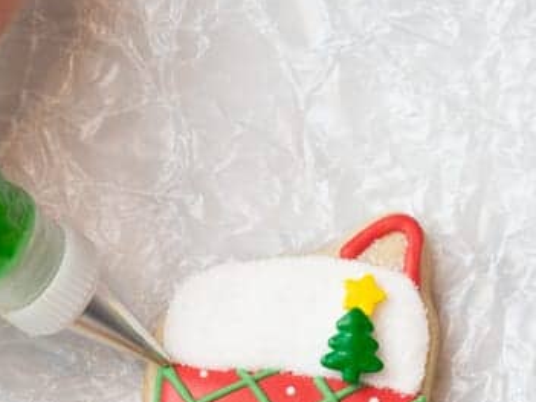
In this image, the depth of the red icing loop at pixel (x=388, y=231) is roughly 40.9 cm.
Seen from the camera, the white icing cuff at pixel (x=295, y=320) lies at a depth of 40.6 cm.
The depth of the spot at (x=223, y=269) is 41.1 cm.
The image puts the spot at (x=179, y=300) at a depth of 41.3 cm.
